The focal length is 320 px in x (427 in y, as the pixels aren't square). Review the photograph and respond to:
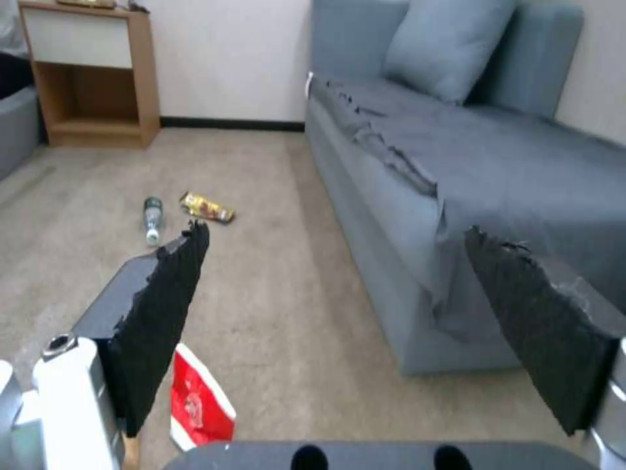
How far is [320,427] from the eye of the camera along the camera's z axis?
567mm

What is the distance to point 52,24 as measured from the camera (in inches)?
49.37

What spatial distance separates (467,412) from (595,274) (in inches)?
11.74

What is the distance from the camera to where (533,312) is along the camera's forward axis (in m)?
0.091

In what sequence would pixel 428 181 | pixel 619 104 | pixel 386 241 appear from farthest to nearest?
pixel 619 104, pixel 386 241, pixel 428 181

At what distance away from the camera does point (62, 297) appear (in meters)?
0.735

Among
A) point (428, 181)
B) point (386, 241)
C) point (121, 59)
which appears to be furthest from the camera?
point (121, 59)

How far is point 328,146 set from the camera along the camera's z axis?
1201 mm

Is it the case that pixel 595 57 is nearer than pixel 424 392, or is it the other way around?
pixel 424 392

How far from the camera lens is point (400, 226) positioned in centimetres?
60.0

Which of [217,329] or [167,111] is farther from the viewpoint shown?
[167,111]

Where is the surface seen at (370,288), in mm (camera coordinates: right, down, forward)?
(145, 103, 816)

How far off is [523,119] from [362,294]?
74.4 centimetres

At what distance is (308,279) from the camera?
34.54 inches

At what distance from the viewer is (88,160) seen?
1331mm

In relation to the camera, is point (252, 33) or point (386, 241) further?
point (252, 33)

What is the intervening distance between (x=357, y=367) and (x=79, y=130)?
1.484 m

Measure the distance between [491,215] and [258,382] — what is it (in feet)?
1.571

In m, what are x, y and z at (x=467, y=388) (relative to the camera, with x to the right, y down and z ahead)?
(0.318, 0.237, 0.650)

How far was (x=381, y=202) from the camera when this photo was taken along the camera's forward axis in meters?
0.685

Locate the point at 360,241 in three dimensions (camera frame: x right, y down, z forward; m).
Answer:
(0.129, 0.012, 0.882)

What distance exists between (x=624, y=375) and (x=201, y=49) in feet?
6.257

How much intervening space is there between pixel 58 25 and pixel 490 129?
1621 millimetres
